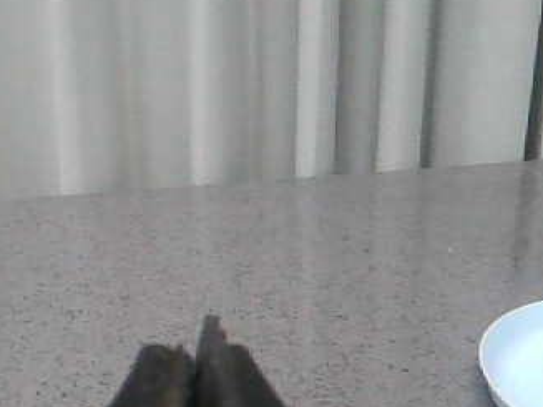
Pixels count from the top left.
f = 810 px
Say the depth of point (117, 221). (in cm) 71.3 cm
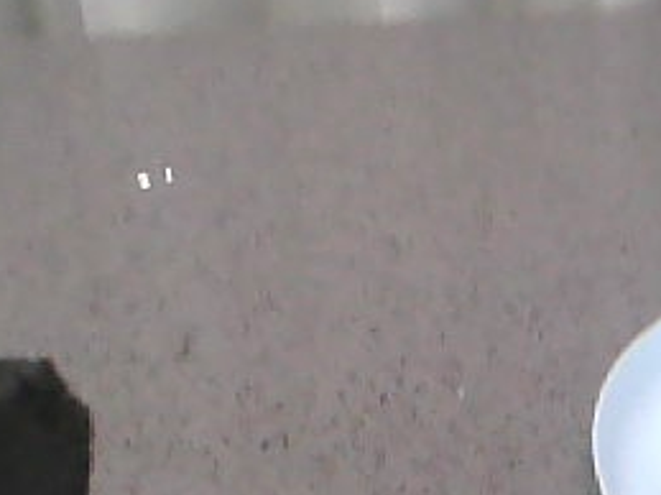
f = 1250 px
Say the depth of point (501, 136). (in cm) 60.2 cm
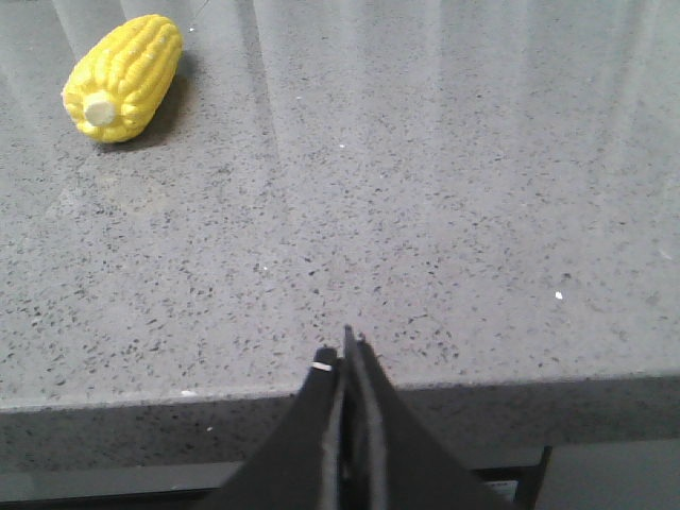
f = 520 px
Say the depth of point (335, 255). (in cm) 21.7 cm
